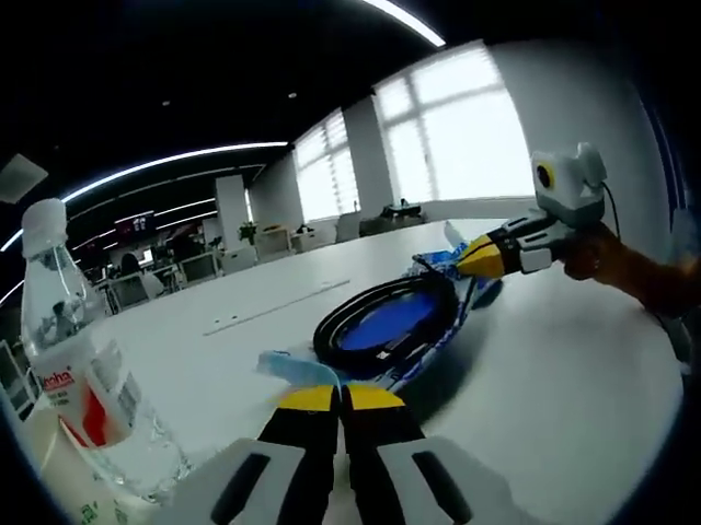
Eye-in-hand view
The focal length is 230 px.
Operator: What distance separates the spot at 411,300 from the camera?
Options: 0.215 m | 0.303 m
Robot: 0.215 m
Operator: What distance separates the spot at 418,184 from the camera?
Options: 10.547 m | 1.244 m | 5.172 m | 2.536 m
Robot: 2.536 m
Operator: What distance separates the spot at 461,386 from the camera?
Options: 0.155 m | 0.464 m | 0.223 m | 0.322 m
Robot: 0.155 m
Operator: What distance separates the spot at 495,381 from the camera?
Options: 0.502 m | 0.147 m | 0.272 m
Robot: 0.147 m
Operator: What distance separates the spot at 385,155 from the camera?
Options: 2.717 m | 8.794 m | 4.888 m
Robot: 2.717 m
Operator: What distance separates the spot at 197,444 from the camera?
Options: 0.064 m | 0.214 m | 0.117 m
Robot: 0.117 m
